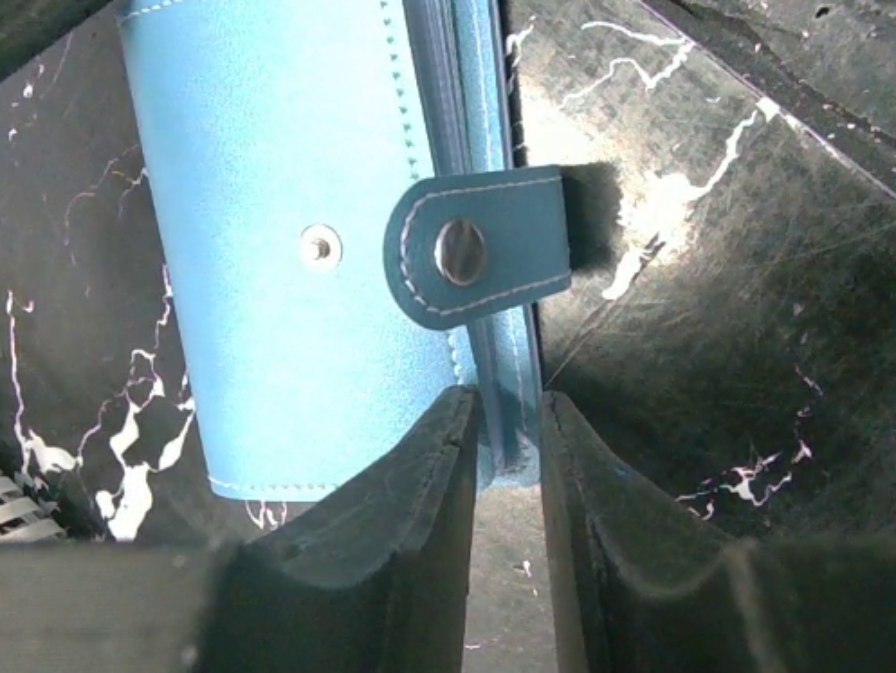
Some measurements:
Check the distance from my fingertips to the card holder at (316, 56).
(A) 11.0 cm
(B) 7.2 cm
(B) 7.2 cm
